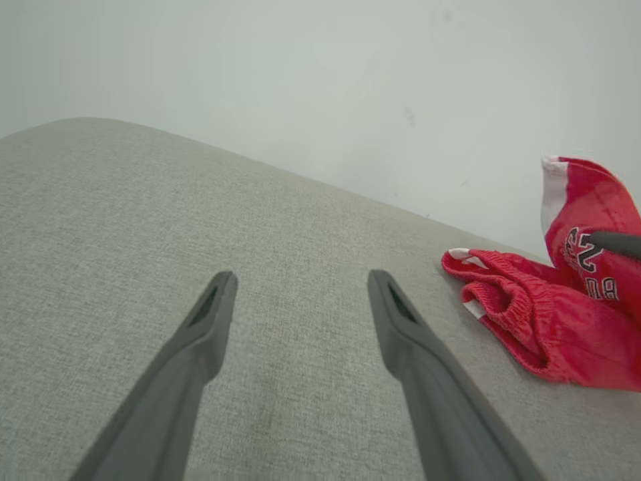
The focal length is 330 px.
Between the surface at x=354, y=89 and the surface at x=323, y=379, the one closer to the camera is the surface at x=323, y=379.
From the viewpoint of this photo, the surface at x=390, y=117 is 57.5 centimetres away.
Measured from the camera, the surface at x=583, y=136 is 59.3 centimetres away.
